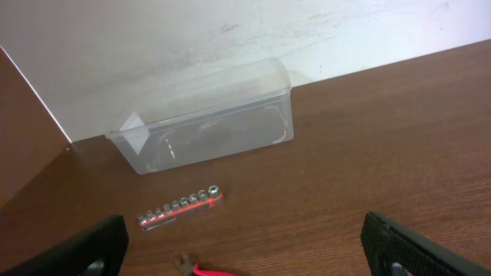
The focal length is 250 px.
[INFO] fingertips to the container near (215,116) along approach axis: 12 inches
[INFO] the container near (215,116) side-to-side offset: left 2 inches
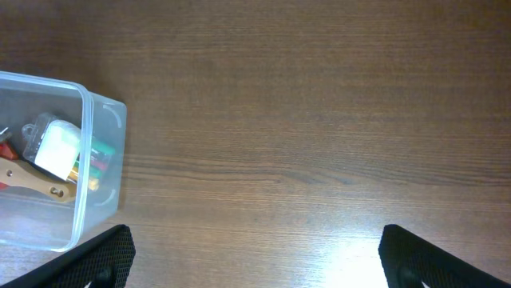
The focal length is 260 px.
[INFO] fingertips to the container near (45,224) along approach axis: 9 inches
[INFO] the container near (45,224) side-to-side offset: left 12 inches
